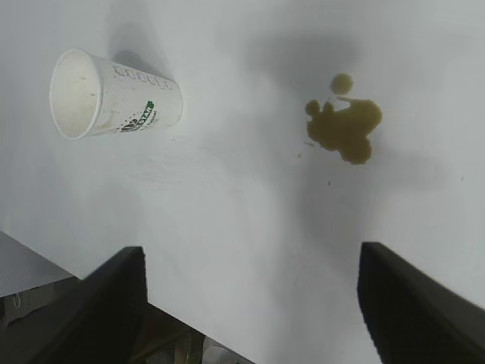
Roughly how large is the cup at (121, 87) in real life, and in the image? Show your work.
Physical size: about 12.2 cm
Edges: (50, 97), (171, 81)
Apparent size = sqrt((171 - 50)^2 + (97 - 81)^2) = 122 px
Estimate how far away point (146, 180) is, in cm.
46.6
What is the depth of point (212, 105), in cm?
40.8
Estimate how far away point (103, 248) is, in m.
0.514
